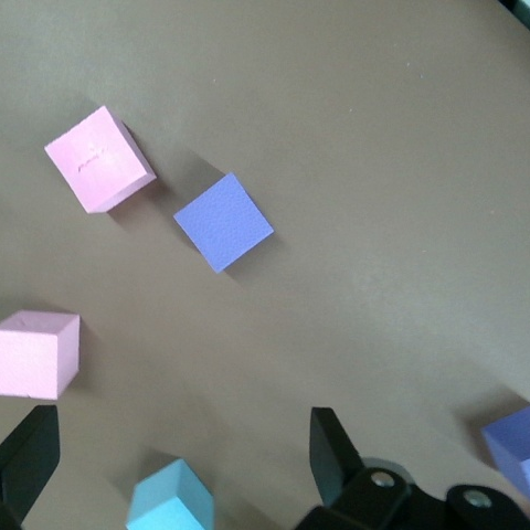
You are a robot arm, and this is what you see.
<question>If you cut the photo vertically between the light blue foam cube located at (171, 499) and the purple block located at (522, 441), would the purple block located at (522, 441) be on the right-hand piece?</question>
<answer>yes</answer>
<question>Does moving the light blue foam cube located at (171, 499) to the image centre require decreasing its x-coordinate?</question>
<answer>no</answer>
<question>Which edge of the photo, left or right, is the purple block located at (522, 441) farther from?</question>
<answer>left</answer>
